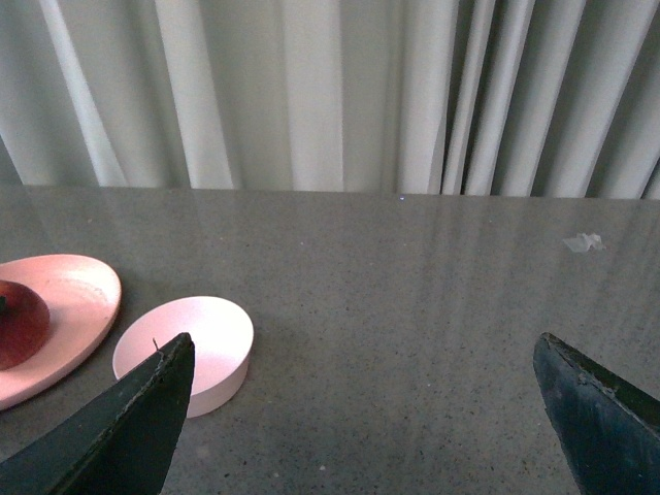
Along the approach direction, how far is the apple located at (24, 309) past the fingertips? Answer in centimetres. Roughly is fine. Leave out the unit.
24
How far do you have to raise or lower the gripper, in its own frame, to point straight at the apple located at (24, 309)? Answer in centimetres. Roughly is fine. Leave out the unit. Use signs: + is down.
18
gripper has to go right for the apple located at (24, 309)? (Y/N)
N
